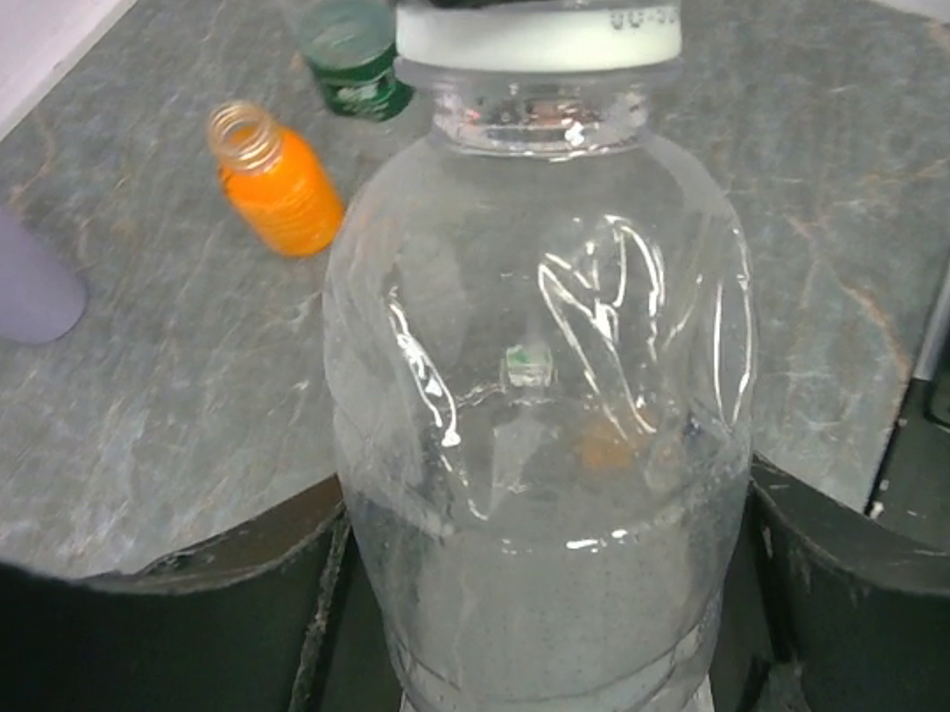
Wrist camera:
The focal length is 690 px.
What sign is the white cap located at 621,25's horizontal offset from centre if leftward counts as positive, positive or negative?
Negative.
Which direction, left or right, must x grow across the image so that the orange bottle located at 273,180 gets a larger x than the white cap located at 621,25?
Left.
